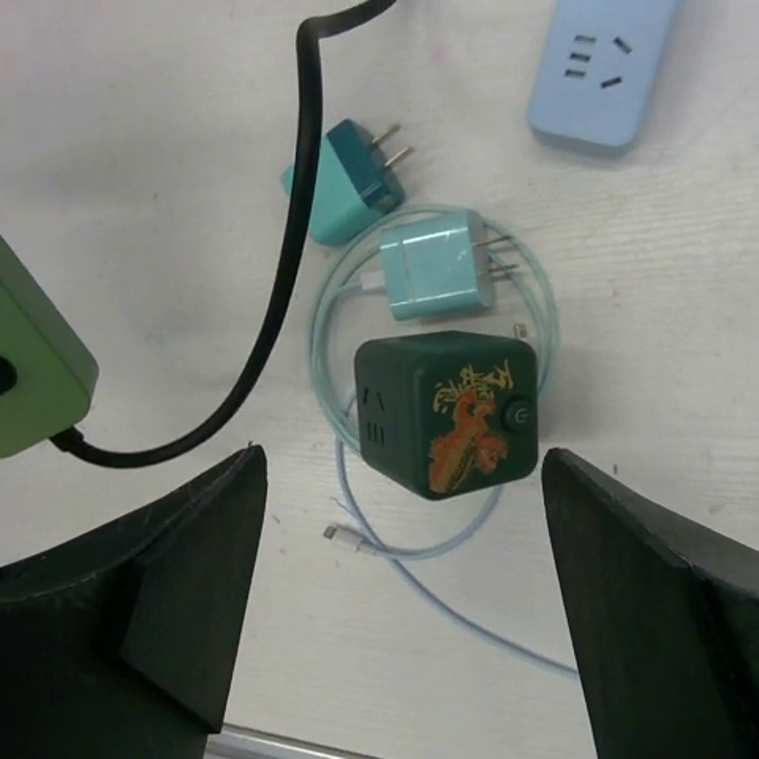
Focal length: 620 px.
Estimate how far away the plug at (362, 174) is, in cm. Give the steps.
True size ~ 4.8 cm
Endpoints: (354, 238), (368, 133)
Size in pixels = sqrt((368 - 354)**2 + (238 - 133)**2) = 106 px
Depth = focal length * true size / size in pixels = 620 * 4.8 / 106 = 28.1 cm
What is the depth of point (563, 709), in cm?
29.4
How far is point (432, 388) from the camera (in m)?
0.22
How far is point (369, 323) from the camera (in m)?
0.31
